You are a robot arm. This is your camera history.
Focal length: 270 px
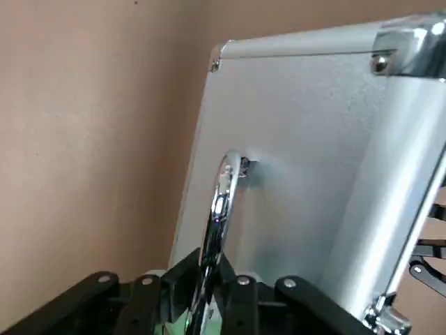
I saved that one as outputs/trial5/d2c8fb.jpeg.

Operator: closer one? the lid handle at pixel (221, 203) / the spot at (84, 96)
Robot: That would be the lid handle at pixel (221, 203).
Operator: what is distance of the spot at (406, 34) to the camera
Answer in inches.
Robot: The camera is 3.9in from the spot at (406, 34).
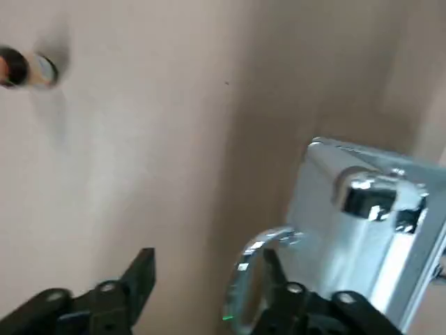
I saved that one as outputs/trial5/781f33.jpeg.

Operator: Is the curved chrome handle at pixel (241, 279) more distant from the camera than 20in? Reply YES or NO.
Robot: NO
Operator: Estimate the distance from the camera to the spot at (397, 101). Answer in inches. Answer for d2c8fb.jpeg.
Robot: The spot at (397, 101) sits about 4.0in away.
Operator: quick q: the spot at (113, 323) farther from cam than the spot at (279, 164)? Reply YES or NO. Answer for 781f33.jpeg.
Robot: NO
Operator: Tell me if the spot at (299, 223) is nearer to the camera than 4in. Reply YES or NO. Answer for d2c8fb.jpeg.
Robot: NO
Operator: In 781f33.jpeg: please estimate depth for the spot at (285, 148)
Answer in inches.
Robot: It's 15.9in away.
